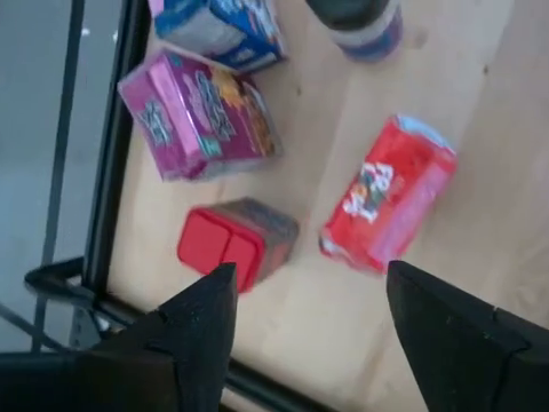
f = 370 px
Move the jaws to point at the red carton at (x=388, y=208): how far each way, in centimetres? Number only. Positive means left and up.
(-4, +0)
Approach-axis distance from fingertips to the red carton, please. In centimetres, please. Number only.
6
